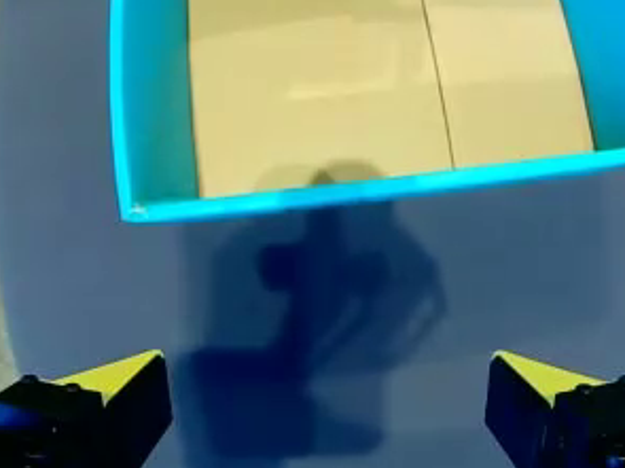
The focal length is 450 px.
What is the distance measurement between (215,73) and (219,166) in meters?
0.080

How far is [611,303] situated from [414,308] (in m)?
0.202

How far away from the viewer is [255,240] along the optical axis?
36.7 cm

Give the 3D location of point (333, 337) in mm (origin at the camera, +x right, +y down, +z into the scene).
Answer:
(17, 87, 370)

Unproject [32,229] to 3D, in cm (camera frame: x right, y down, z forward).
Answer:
(-27.1, 0.2, 37.4)

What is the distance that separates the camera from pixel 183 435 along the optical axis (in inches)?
14.94

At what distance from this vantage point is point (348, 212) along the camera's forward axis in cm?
36.4

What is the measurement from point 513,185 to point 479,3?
0.169 m

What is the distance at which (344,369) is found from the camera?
1.217 feet

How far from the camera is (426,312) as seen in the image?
36.6 centimetres

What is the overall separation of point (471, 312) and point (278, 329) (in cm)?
16.4

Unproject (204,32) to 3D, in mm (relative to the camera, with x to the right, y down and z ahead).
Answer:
(-96, -173, 354)

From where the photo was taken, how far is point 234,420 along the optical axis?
1.236 ft

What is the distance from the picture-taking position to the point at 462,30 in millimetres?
349

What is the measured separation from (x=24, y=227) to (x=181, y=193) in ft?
0.655

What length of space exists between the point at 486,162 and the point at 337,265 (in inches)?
6.02

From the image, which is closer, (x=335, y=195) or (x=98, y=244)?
(x=335, y=195)

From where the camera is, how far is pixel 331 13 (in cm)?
35.1

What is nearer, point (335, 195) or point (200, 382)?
point (335, 195)

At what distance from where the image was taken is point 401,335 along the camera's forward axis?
0.368m
